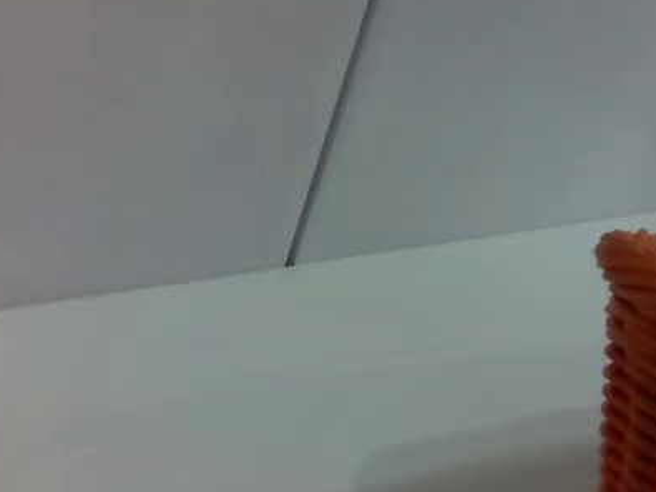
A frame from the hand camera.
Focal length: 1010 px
How far away does the spot at column 146, row 371 sit from the point where this was shot?
=> around 0.309m
Not the pixel distance, the real one: how far is the spot at column 274, row 243 from the spot at column 110, row 200?
=> around 0.088m
Depth-wise, the spot at column 552, row 196 or the spot at column 110, row 200: which comes first?
=> the spot at column 110, row 200
How far into the scene is the spot at column 188, row 128, counting from the camera?
=> around 0.333m
Work out how far the spot at column 552, row 196 is from the spot at column 68, row 30.
=> around 0.324m
please estimate depth for the spot at column 68, row 30
=> around 0.283m
